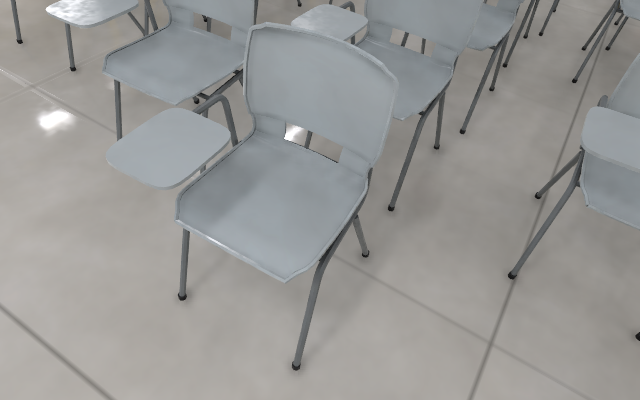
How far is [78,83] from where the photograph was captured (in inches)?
88.37

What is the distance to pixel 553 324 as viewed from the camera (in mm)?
1518

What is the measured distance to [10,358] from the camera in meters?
1.291

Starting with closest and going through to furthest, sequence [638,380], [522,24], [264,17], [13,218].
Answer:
1. [638,380]
2. [13,218]
3. [522,24]
4. [264,17]

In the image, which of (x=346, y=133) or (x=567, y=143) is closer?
(x=346, y=133)

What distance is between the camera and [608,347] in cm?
147.6

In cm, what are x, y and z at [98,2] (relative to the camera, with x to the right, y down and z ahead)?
(-75.0, -66.9, 147.4)

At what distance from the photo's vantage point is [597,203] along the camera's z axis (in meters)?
1.312

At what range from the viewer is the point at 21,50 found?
2.408 metres

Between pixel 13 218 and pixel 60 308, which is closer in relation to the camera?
pixel 60 308

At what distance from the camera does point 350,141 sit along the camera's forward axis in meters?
1.224

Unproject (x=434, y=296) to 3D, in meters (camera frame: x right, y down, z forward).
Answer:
(0.410, 0.345, 1.556)

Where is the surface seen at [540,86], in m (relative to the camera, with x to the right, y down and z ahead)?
(1.320, -0.680, 2.604)

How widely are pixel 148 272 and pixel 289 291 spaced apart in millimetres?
500

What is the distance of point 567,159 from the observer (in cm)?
215.1

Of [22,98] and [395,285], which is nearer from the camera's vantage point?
[395,285]

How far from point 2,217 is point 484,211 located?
1.911 metres

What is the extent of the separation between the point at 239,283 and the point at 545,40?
2.771 meters

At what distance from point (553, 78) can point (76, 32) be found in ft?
9.516

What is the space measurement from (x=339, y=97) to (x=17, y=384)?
122.4 centimetres

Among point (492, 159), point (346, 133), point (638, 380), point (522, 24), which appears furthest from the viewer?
point (522, 24)

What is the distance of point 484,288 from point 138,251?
1271 mm

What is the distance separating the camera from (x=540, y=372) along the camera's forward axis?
1.396 metres
